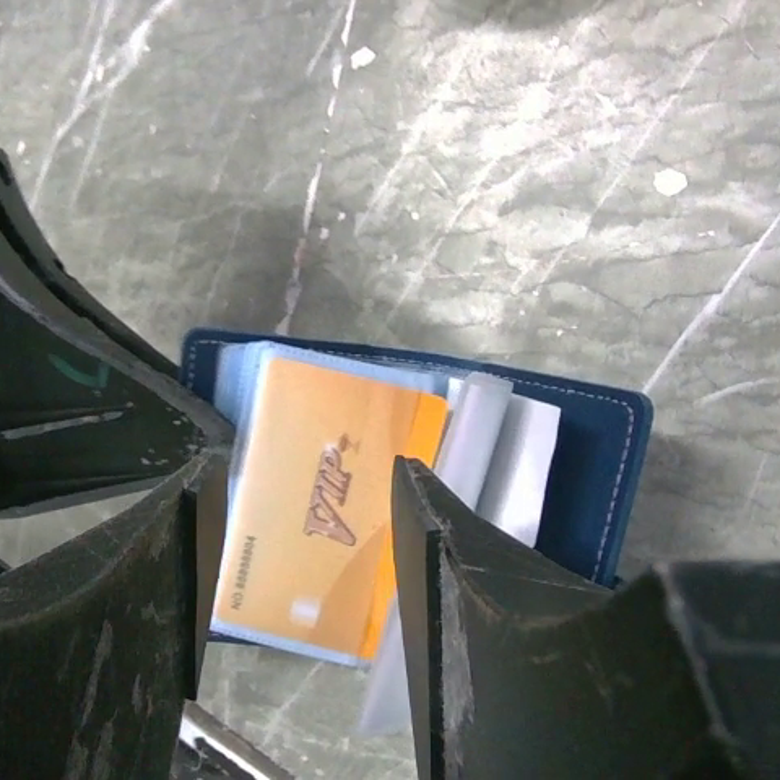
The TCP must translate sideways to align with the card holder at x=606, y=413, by 3.0 in right.
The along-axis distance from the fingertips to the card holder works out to 1.2 in.
